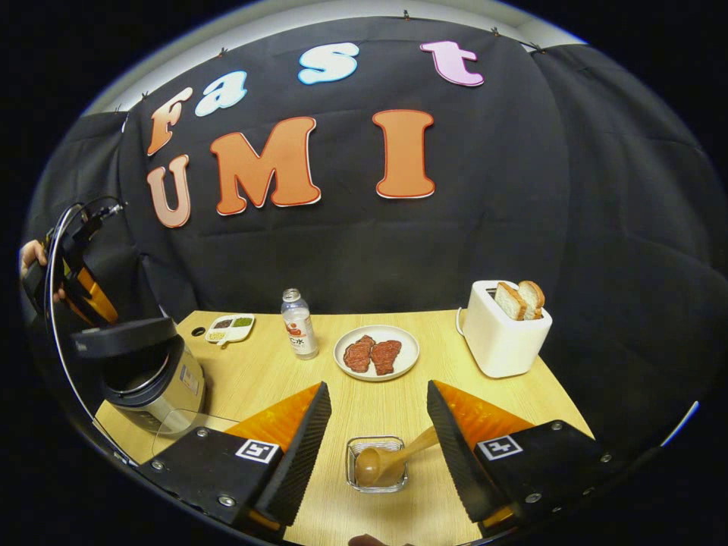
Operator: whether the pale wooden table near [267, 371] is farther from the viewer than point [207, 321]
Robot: no
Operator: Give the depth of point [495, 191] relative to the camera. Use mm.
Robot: around 556 mm
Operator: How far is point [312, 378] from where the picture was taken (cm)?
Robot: around 45.1 cm
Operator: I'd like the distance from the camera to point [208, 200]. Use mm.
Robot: around 622 mm
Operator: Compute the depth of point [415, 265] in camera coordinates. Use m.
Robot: around 0.661 m
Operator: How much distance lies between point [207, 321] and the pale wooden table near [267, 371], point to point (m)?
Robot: around 0.388 m
